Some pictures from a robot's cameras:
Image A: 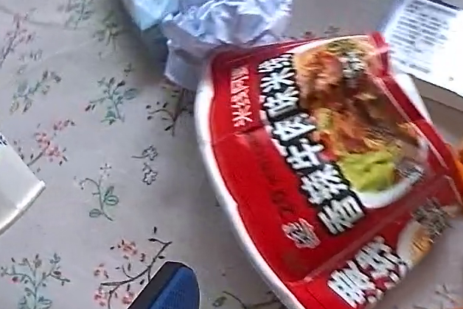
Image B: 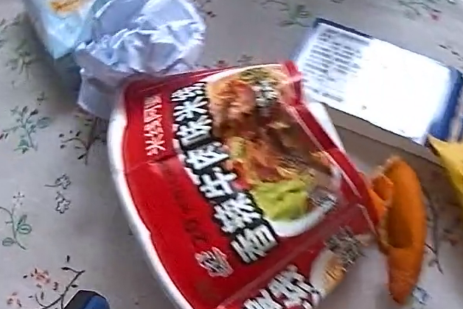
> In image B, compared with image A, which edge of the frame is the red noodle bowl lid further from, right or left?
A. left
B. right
B
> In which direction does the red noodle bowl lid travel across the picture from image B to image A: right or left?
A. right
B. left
A
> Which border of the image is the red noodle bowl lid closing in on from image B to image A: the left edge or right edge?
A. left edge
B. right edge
B
